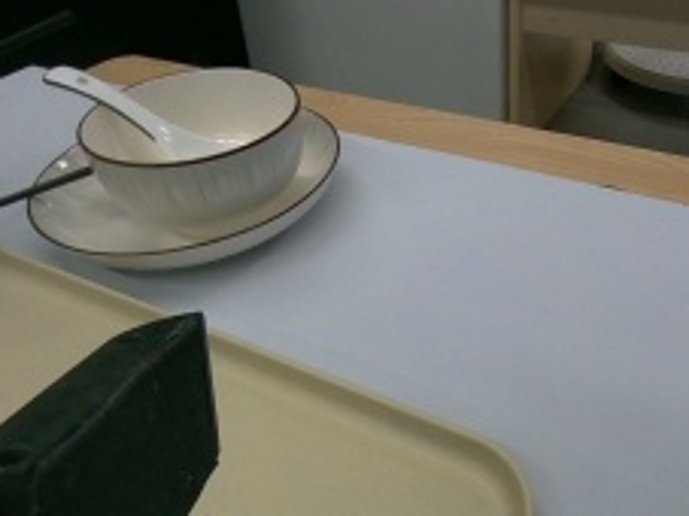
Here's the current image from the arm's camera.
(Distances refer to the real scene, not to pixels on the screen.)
* **direct distance point (x=648, y=356)–point (x=556, y=502):** 3.5 inches
* **point (x=53, y=80)-to-point (x=481, y=7) depth gap:** 40.7 inches
* **point (x=648, y=356) depth (from camera):** 10.9 inches
* **Euclidean distance point (x=481, y=7) to point (x=535, y=241):** 47.5 inches
* **est. distance point (x=578, y=262) to point (x=53, y=80):** 11.8 inches
* **estimated depth of point (x=556, y=502):** 9.0 inches
